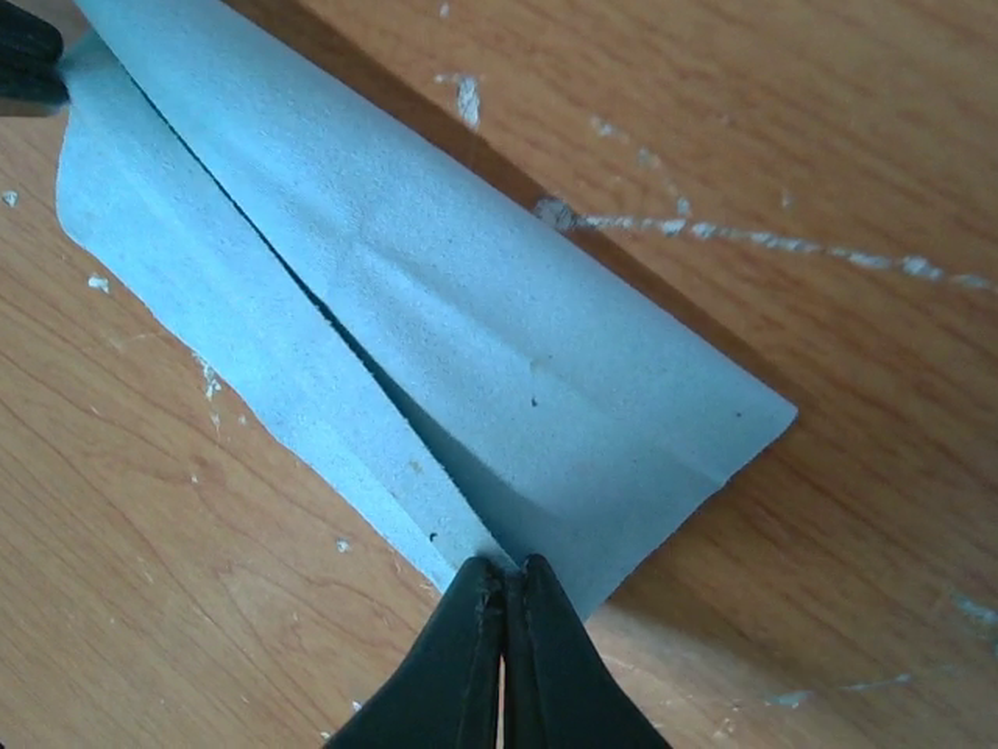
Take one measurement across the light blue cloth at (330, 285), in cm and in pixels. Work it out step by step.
True size: about 12.3 cm
Opposite edges: (72, 96), (668, 534)
Size in pixels = sqrt((668 - 72)^2 + (534 - 96)^2) = 740 px
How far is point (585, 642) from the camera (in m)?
0.066
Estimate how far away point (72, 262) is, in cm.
13.0
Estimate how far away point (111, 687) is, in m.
0.164
